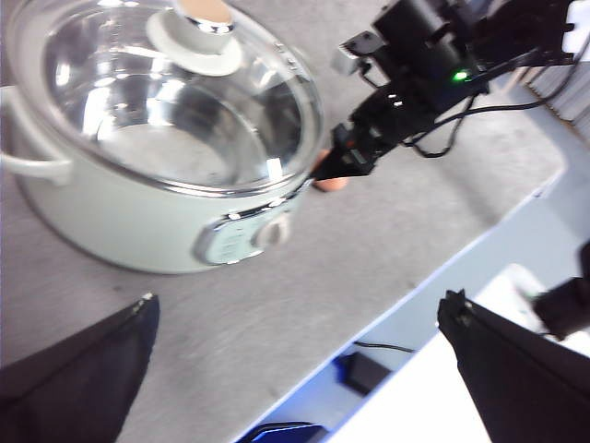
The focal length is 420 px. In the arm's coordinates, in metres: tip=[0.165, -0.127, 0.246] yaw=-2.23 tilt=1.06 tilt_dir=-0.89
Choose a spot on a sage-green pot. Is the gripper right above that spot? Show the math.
Sage-green pot: pixel (139, 232)
Going straight down, the gripper lands: below the image
Error right in the image ≈ -0.061 m
Error up in the image ≈ 0.123 m
Image right, in the arm's axes = (cos(yaw), sin(yaw)) = (cos(-2.23), sin(-2.23)) = (-0.612, -0.790)
Image up, in the arm's axes = (-sin(yaw), cos(yaw)) = (0.790, -0.612)
Move = error right × image right + error up × image up = -0.061 × (-0.612, -0.790) + 0.123 × (0.790, -0.612) = (0.135, -0.027) m
Target = tip + move = (0.165, -0.127) + (0.135, -0.027) = (0.300, -0.154) m
Length of the move = √(0.135² + (-0.027)²) = 0.138 m
Lined up (within 0.02 m)? 0.138 ≥ 0.02, so no
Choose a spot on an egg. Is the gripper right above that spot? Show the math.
Egg: pixel (331, 181)
Going straight down, the gripper lands: below the image
Error right in the image ≈ 0.132 m
Error up in the image ≈ 0.296 m
Image right, in the arm's axes = (cos(yaw), sin(yaw)) = (cos(-2.23), sin(-2.23)) = (-0.612, -0.790)
Image up, in the arm's axes = (-sin(yaw), cos(yaw)) = (0.790, -0.612)
Move = error right × image right + error up × image up = 0.132 × (-0.612, -0.790) + 0.296 × (0.790, -0.612) = (0.153, -0.285) m
Target = tip + move = (0.165, -0.127) + (0.153, -0.285) = (0.318, -0.412) m
Length of the move = √(0.153² + (-0.285)²) = 0.323 m
Lined up (within 0.02 m)? 0.323 ≥ 0.02, so no
